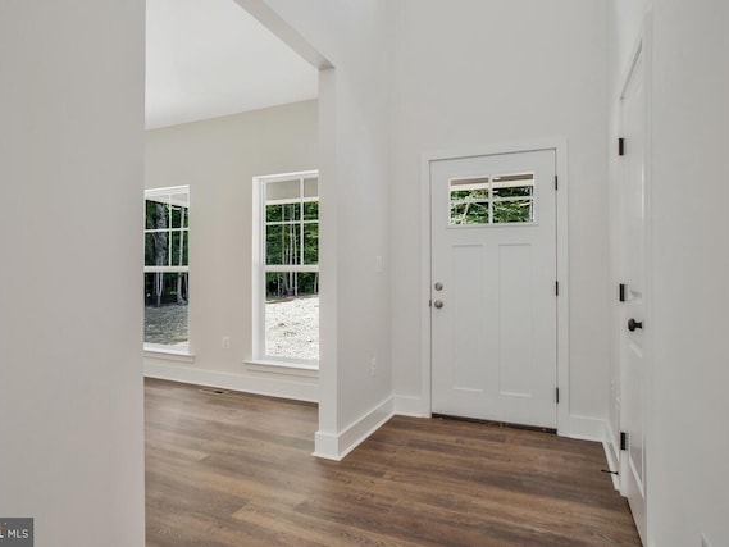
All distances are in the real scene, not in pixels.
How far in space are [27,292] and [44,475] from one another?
1.57 ft

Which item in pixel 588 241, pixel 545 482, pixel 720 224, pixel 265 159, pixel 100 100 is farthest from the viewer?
pixel 265 159

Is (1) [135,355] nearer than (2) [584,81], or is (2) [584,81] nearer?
(1) [135,355]

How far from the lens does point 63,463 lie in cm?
118

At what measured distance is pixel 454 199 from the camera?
137 inches

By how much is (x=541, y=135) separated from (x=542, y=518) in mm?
2463

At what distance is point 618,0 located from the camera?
260cm

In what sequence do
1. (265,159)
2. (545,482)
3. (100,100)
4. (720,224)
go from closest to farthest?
(720,224)
(100,100)
(545,482)
(265,159)

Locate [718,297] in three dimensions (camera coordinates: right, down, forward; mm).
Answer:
(831, 57, 1064)

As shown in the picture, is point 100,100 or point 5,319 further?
point 100,100

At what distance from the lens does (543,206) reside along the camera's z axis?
10.6 feet

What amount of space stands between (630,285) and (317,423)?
7.52ft

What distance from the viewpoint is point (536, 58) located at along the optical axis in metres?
3.24

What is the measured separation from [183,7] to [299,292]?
2.45 meters

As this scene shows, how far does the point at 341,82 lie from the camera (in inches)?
110

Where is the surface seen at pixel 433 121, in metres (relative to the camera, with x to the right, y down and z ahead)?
(0.54, -1.21, 3.53)

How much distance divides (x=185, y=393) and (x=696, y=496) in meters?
3.99

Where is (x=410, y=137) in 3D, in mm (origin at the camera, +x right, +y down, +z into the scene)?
(371, -1101, 3611)

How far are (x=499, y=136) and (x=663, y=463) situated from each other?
2456 millimetres

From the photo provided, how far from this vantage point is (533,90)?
324 centimetres

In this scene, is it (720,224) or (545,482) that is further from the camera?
(545,482)

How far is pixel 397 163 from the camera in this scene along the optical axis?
3.65 meters

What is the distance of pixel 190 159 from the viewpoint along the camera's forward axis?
4.64m
